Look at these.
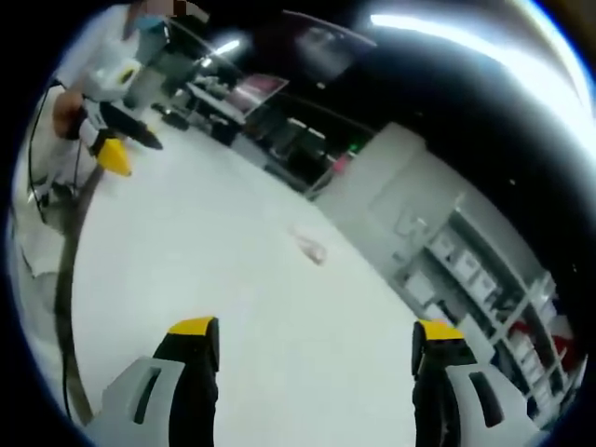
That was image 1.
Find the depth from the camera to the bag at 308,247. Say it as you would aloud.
Forty-six centimetres
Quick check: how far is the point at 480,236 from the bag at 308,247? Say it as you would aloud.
Two hundred twenty-one centimetres
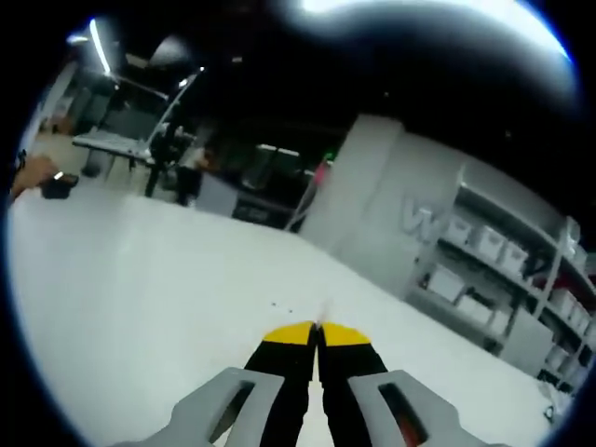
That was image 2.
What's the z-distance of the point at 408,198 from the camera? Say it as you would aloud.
Two hundred twenty-eight centimetres
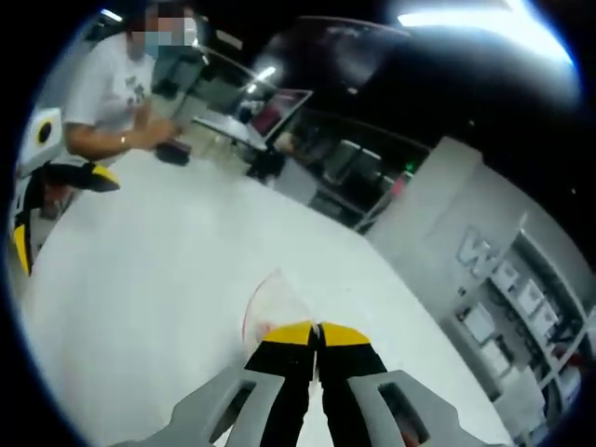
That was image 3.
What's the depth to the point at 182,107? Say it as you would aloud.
Two hundred forty-eight centimetres
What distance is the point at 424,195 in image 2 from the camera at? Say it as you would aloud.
Two hundred nineteen centimetres
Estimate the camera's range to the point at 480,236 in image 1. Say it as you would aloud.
One hundred fifty-nine centimetres
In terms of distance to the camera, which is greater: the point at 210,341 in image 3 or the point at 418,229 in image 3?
The point at 418,229 in image 3
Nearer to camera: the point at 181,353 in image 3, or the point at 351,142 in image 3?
The point at 181,353 in image 3
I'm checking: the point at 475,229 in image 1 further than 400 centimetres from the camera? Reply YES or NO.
NO
